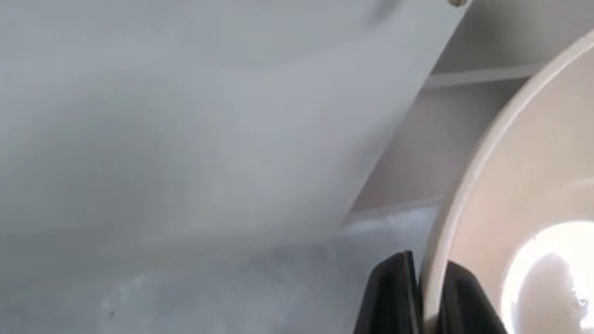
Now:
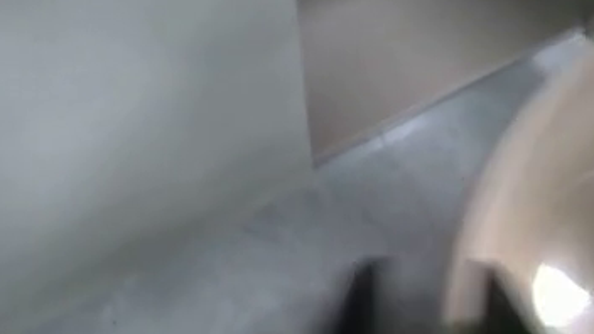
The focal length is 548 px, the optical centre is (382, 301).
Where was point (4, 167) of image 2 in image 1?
[177, 151]
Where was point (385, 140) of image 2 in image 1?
[389, 221]
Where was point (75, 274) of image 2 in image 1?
[124, 256]
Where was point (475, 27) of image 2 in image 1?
hidden
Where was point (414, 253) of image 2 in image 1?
hidden
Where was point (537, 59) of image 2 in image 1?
hidden
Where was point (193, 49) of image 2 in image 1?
[345, 112]
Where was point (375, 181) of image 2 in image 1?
[374, 252]
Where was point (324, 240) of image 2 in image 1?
[320, 290]
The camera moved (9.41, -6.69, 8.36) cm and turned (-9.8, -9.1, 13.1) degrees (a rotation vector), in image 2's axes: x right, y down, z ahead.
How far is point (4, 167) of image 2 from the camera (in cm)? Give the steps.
Match in image 1: (177, 151)
Lens distortion: small
With the camera's turn undone = (177, 151) rotated by (9.8, 9.1, -13.1) degrees = (224, 98)
Parallax in x = 224 - 4 = 220 px
Pixels from centre = 224 - 382 = -158 px
Depth = (focal length * move right - pixels from centre * move ahead) / parallax = (548 * 9.41 - (-158) * 8.36) / 220 = (5156.68 - (-1320.88)) / 220 = 6477.56 / 220 = 29.4 cm
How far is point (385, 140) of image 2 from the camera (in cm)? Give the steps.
Match in image 1: (389, 221)
Lens distortion: small
With the camera's turn undone = (389, 221) rotated by (9.8, 9.1, -13.1) degrees = (448, 111)
Parallax in x = 448 - 385 = 63 px
Pixels from centre = 448 - 382 = 66 px
Depth = (focal length * move right - pixels from centre * move ahead) / parallax = (548 * 9.41 - 66 * 8.36) / 63 = (5156.68 - 551.76) / 63 = 4604.92 / 63 = 73.1 cm
